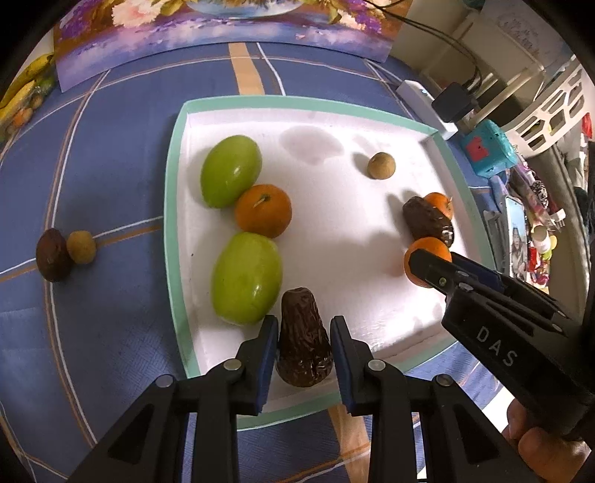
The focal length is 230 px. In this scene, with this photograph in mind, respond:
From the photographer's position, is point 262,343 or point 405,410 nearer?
point 405,410

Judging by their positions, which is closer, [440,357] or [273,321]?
[273,321]

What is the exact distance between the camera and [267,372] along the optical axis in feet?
0.28

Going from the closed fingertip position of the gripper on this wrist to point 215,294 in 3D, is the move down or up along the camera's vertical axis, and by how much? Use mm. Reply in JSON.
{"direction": "up", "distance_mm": 18}

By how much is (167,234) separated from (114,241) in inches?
2.44

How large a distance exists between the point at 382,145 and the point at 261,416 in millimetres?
268

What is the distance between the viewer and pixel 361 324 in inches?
6.29

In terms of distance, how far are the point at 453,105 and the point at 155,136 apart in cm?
37.4

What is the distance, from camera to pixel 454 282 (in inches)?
4.04

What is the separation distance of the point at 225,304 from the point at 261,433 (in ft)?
0.32

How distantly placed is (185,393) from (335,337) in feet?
0.23

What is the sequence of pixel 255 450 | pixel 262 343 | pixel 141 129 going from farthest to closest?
pixel 141 129, pixel 255 450, pixel 262 343

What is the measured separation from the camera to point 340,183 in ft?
0.61

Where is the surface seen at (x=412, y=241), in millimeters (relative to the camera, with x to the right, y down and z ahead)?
(103, -18, 193)

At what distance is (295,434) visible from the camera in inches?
5.01

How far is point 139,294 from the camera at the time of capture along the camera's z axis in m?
0.12

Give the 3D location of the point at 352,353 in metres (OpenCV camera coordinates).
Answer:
(0.021, 0.038, 0.087)

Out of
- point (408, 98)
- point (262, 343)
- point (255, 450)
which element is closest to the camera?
point (262, 343)

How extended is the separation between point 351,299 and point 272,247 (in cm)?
7.4

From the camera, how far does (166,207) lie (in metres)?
0.11

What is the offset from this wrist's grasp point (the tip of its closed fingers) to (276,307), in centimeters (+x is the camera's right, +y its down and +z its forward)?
(-1.6, -0.5, 1.4)

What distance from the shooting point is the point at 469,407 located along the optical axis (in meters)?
0.05

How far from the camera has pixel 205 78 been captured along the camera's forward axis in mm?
175

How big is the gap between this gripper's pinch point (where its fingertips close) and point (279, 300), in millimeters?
23

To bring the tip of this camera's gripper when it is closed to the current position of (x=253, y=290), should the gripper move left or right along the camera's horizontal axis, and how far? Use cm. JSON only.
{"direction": "left", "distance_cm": 2.3}

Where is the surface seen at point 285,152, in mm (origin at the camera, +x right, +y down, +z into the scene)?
(-13, -93, 178)

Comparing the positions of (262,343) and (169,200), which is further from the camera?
(169,200)
